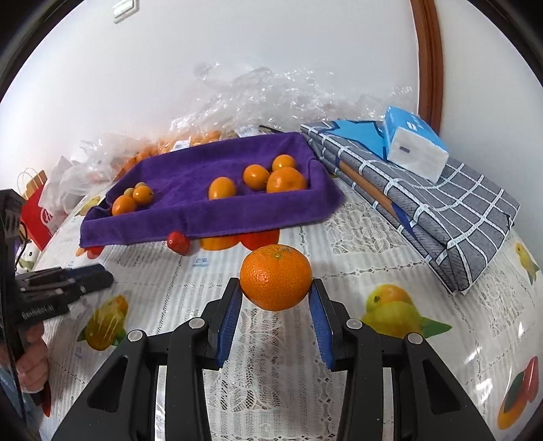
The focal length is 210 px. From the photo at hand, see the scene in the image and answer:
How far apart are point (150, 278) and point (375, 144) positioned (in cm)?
35.4

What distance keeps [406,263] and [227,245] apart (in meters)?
0.169

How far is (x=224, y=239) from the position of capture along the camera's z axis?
208 mm

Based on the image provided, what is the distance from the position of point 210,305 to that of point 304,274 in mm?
50

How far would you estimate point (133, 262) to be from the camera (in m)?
0.194

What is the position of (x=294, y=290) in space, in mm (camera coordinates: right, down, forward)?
(10, 30, 104)

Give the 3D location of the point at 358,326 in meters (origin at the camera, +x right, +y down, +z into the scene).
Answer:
(0.034, 0.039, 0.074)

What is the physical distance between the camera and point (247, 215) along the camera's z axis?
198 millimetres

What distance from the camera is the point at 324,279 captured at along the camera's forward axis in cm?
16.0

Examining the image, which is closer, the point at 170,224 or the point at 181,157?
the point at 170,224

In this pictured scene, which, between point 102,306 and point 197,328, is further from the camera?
point 102,306

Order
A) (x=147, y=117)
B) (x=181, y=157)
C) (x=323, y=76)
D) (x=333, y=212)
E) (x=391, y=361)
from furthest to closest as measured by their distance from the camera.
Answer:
(x=147, y=117) → (x=323, y=76) → (x=181, y=157) → (x=333, y=212) → (x=391, y=361)

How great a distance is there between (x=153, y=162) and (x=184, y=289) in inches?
12.17

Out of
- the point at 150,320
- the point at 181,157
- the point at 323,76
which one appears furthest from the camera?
the point at 323,76

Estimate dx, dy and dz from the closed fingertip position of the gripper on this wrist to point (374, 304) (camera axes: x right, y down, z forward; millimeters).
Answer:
(72, 18, 7)

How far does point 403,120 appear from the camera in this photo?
9.05 inches

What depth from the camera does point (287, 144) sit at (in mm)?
318

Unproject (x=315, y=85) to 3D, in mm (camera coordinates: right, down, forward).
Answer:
(96, -346, 403)

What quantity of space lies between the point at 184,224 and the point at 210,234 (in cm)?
3.1

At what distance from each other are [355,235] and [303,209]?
0.056 metres

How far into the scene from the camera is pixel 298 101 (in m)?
0.409

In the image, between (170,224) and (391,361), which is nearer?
(391,361)

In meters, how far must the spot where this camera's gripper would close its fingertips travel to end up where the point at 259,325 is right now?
0.033

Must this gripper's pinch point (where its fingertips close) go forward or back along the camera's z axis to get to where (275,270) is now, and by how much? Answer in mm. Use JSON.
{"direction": "back", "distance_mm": 25}

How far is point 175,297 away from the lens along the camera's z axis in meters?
0.159

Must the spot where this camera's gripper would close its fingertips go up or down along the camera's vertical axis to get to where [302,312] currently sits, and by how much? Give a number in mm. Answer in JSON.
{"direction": "down", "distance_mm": 22}

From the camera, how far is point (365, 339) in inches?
2.61
